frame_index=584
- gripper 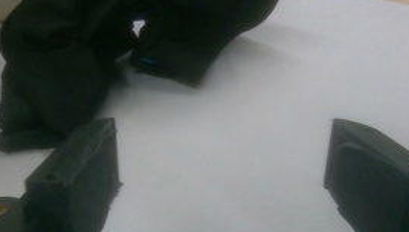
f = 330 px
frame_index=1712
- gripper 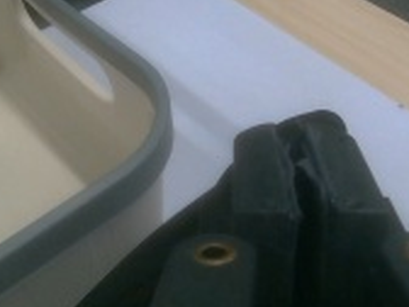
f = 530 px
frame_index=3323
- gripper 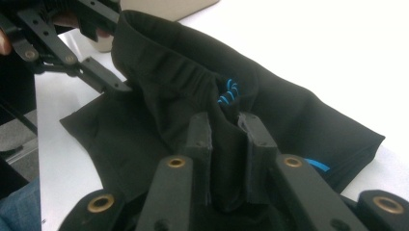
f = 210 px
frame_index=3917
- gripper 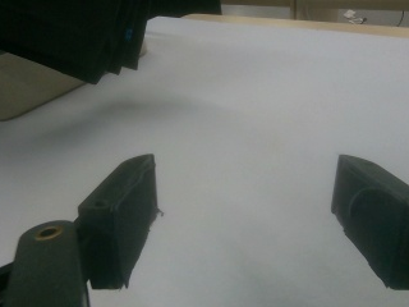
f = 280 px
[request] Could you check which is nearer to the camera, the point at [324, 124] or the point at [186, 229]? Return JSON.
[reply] {"answer": "point at [186, 229]"}
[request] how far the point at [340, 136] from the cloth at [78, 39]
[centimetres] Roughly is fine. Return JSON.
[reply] {"answer_cm": 24}
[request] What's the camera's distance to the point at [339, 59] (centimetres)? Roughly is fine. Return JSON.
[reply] {"answer_cm": 32}
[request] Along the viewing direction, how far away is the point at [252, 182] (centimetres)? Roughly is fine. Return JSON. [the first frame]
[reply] {"answer_cm": 18}
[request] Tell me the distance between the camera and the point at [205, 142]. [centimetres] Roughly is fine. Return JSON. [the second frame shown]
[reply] {"answer_cm": 28}
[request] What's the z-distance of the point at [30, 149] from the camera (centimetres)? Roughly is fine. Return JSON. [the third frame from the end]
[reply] {"answer_cm": 28}
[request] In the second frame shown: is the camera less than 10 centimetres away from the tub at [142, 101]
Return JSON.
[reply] {"answer": false}
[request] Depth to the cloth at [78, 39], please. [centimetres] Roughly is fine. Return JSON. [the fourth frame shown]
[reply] {"answer_cm": 25}
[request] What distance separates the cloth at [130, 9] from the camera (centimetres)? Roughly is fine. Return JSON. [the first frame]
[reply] {"answer_cm": 24}
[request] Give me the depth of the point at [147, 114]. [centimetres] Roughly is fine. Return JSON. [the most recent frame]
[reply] {"answer_cm": 31}
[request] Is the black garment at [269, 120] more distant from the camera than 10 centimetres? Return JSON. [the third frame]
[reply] {"answer": true}
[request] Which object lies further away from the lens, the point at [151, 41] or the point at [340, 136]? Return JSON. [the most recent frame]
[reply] {"answer": "point at [151, 41]"}
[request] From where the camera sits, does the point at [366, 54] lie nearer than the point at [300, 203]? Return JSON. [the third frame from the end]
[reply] {"answer": false}
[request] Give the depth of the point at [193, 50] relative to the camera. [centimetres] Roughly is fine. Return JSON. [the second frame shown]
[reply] {"answer_cm": 33}
